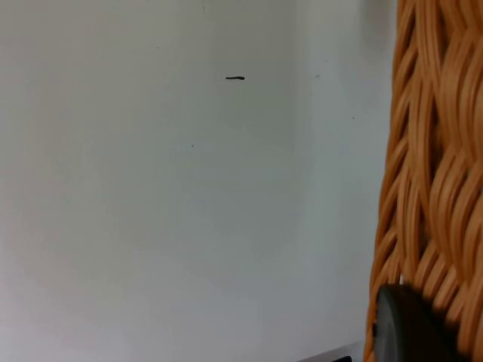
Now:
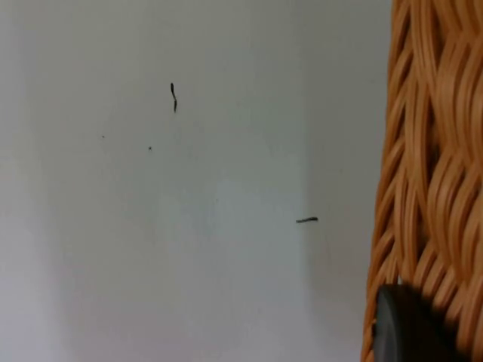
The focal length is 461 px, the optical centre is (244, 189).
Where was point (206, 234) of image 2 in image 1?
[152, 80]
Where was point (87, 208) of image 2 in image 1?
[57, 44]
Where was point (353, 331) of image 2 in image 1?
[275, 181]
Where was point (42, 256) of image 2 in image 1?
[22, 77]
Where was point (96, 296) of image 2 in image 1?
[63, 116]
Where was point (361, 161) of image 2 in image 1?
[284, 39]
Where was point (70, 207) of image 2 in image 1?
[44, 42]
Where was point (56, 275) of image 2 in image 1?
[32, 94]
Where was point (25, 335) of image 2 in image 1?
[8, 137]
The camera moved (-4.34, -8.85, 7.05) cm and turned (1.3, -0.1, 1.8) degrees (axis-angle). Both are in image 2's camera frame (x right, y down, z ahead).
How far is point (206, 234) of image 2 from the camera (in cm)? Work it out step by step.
In image 1: (152, 80)
Lens distortion: small
With the camera's turn undone = (152, 80) rotated by (-1.3, 0.1, -1.8) degrees = (150, 94)
Shift in y = 94 − 234 = -140 px
Pixels from centre = 94 − 189 = -95 px
Depth = (focal length × move down − pixels from centre × move ahead) / shift = (461 × (-8.85) − (-95) × 7.05) / (-140) = (-4079.85 − (-669.75)) / (-140) = -3410.1 / (-140) = 24.4 cm
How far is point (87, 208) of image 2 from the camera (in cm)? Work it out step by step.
In image 1: (57, 44)
Lens distortion: small
With the camera's turn undone = (57, 44) rotated by (-1.3, 0.1, -1.8) degrees = (55, 61)
Shift in y = 61 − 208 = -147 px
Pixels from centre = 61 − 189 = -128 px
Depth = (focal length × move down − pixels from centre × move ahead) / shift = (461 × (-8.85) − (-128) × 7.05) / (-147) = (-4079.85 − (-902.4)) / (-147) = -3177.45 / (-147) = 21.6 cm
